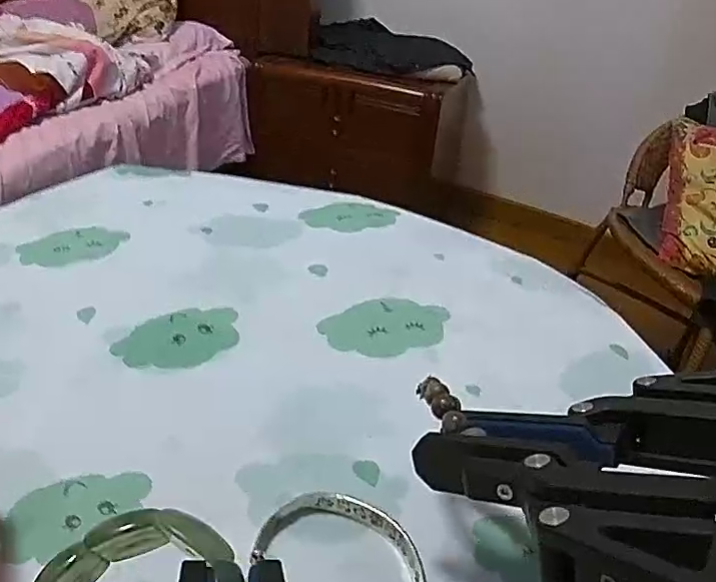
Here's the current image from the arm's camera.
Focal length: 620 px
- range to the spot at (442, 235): 42 cm
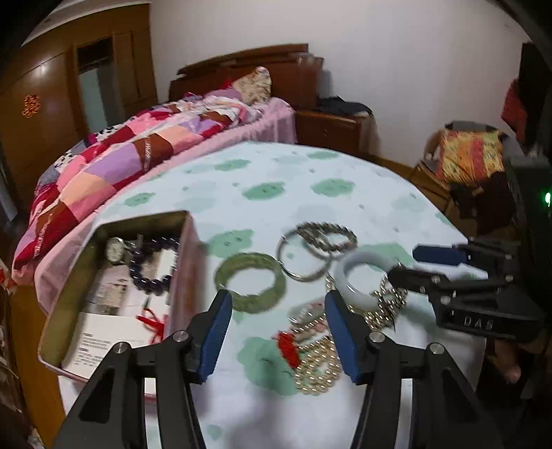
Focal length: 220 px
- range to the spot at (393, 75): 123 cm
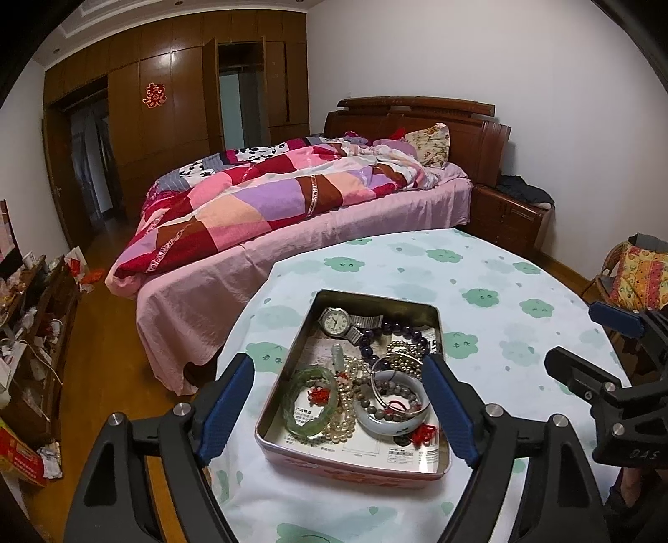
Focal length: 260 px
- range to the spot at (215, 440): 7 cm
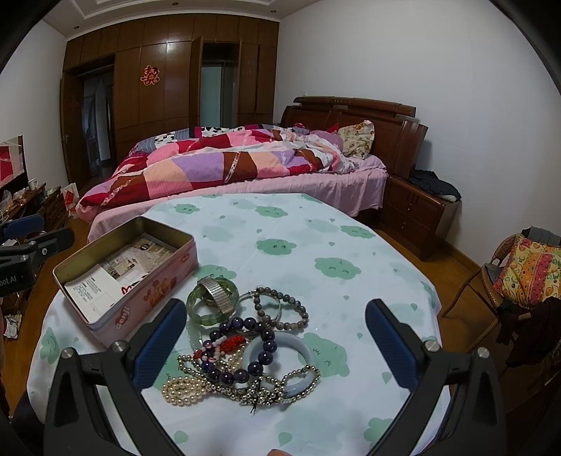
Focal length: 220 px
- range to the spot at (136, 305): 21 cm
